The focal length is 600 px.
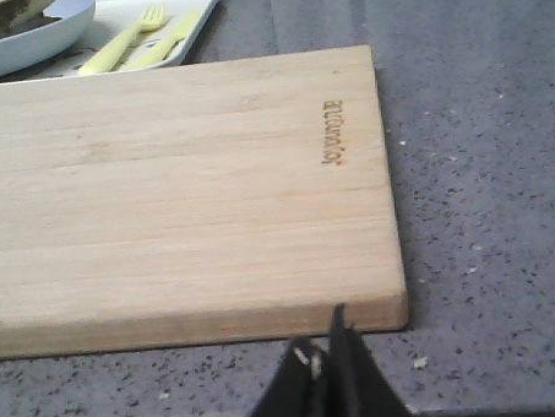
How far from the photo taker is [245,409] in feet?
0.591

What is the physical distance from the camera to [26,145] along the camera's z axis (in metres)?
0.330

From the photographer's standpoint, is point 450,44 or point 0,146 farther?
point 450,44

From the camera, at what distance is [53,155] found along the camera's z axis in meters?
0.314

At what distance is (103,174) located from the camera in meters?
0.288

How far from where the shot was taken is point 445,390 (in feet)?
0.570

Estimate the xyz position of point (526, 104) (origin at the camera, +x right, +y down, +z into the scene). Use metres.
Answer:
(0.135, -0.056, 0.322)

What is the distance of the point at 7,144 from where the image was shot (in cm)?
33.5

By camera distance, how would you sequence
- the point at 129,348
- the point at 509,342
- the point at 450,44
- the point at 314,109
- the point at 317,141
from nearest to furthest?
the point at 509,342 → the point at 129,348 → the point at 317,141 → the point at 314,109 → the point at 450,44

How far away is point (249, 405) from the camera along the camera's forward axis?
0.592 ft

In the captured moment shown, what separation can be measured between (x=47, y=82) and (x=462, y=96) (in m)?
0.268

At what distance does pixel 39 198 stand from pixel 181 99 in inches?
4.27

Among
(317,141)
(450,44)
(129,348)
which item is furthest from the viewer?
(450,44)

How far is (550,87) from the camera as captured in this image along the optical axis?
33.6 cm

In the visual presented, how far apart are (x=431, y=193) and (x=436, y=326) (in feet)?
0.273

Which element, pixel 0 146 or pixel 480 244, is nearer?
pixel 480 244

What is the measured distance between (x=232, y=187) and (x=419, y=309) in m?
0.099

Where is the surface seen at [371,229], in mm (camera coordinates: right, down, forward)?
(34, 8, 218)

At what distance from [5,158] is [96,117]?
54 mm

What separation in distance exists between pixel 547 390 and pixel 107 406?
0.131m

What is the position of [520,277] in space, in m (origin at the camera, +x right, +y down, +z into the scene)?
(0.085, 0.024, 0.208)

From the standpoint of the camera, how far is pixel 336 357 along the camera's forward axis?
0.100 metres
